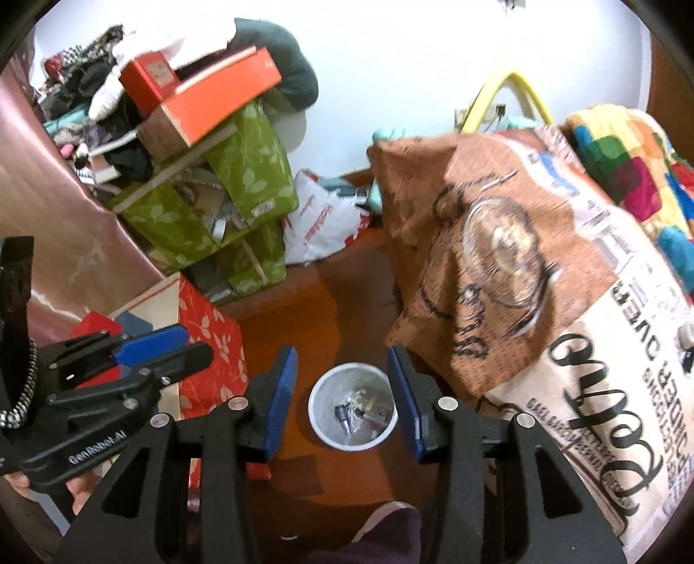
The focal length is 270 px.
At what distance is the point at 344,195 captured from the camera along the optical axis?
0.99m

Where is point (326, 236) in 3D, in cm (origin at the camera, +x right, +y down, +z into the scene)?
(-4.1, -17.6, 91.1)

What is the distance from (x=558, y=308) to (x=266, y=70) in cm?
63.6

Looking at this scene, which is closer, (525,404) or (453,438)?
(453,438)

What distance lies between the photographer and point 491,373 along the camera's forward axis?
278 mm

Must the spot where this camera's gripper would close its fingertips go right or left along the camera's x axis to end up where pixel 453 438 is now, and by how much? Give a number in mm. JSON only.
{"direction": "right", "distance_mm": 31}

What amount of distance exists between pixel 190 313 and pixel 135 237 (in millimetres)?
253

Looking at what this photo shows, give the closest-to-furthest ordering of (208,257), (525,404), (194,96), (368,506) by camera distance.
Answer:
(525,404), (194,96), (368,506), (208,257)

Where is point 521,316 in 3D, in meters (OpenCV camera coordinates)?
(0.213, 0.033, 0.260)

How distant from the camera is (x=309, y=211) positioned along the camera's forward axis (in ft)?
2.81

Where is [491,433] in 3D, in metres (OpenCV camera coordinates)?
(0.048, 0.046, 0.065)

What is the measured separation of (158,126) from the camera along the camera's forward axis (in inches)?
12.10

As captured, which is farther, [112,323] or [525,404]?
[112,323]

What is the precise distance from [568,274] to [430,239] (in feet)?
0.68

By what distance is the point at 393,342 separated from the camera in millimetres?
410

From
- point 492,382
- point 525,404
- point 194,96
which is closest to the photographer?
point 525,404

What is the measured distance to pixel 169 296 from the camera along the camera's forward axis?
0.58 meters

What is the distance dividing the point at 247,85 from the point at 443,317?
1.743 feet

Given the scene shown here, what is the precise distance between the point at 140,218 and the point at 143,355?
1.760 feet

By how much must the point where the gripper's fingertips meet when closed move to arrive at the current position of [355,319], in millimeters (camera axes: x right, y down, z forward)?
(49, 61, 687)

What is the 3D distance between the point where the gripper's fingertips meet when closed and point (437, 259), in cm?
23.3

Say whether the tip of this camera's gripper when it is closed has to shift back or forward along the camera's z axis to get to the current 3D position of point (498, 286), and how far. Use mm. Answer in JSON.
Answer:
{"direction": "forward", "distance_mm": 145}

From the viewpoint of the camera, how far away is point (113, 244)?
19.46 inches

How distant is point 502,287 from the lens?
270 mm

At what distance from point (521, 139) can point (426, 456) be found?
0.62 m

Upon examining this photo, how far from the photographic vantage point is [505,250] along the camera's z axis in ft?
0.87

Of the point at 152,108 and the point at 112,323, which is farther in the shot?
the point at 112,323
